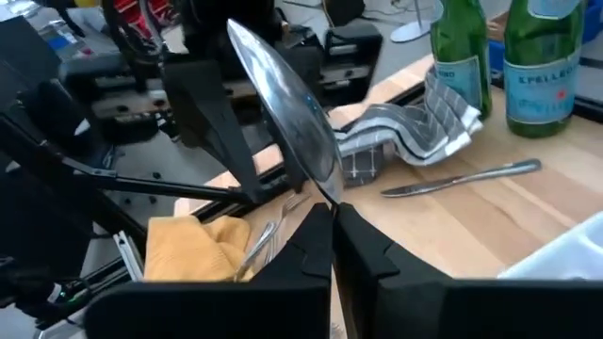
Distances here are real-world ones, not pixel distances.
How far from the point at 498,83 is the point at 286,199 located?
451 millimetres

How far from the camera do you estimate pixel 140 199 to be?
2.698 metres

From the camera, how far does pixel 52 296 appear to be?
1.979 feet

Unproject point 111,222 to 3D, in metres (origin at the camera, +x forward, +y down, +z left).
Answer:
(0.545, 0.094, 0.338)

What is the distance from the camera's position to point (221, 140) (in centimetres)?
15.5

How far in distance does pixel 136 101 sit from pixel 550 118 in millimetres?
507

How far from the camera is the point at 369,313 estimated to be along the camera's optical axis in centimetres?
6.4

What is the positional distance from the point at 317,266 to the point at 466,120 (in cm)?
44.8

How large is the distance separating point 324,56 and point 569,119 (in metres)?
0.435

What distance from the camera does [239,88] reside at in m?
0.190

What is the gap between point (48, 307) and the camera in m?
0.594

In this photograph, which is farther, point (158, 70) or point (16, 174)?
point (16, 174)

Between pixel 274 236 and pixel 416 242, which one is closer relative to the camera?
pixel 416 242

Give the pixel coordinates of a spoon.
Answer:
(286, 107)

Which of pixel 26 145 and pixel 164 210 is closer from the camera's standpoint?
pixel 26 145

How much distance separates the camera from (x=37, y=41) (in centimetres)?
288.0

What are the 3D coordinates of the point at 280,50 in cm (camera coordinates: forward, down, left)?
(17.9, -7.0, 1.2)

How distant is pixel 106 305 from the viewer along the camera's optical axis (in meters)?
0.034
